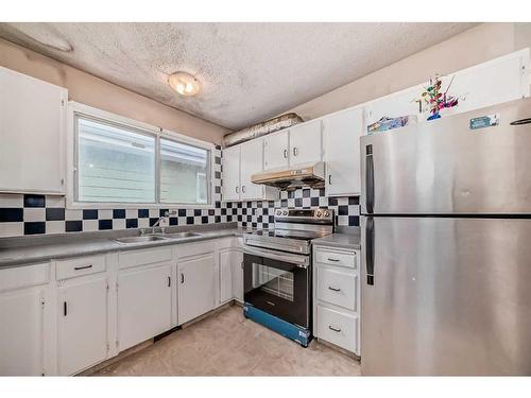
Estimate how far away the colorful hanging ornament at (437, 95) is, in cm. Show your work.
Endpoints: (436, 75), (436, 118)
Actual size ≈ 30.9 cm
Apparent size = 118 - 75 = 43 px
Focal length ≈ 200 px
Distance = focal length × actual size / apparent size = 200 × 30.9 / 43 = 143.7 cm
